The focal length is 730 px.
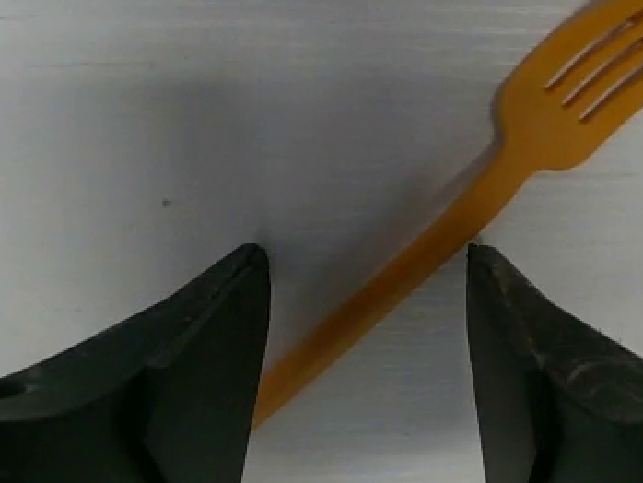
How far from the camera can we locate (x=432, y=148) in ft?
0.451

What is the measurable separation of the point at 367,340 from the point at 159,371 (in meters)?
0.082

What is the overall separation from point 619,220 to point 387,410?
0.228ft

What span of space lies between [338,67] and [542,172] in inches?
1.79

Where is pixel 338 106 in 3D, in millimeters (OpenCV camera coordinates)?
(3, -25, 134)

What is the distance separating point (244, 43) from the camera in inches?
5.08

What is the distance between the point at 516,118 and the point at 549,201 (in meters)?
0.021

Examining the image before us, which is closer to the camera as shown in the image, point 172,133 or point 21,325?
point 172,133

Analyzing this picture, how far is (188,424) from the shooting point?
0.319ft

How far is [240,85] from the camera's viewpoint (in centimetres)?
13.3

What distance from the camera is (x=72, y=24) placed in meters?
0.129

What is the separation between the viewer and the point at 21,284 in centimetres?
15.9

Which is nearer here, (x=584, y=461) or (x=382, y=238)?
(x=584, y=461)

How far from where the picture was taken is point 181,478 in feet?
0.312

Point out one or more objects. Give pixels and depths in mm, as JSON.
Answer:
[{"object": "orange fork", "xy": [581, 91], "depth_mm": 129}]

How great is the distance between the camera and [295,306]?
0.521 feet

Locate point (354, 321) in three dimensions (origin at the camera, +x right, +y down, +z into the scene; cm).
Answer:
(0.7, 1.7, 15.8)

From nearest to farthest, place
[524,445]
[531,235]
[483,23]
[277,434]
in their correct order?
[524,445], [483,23], [531,235], [277,434]
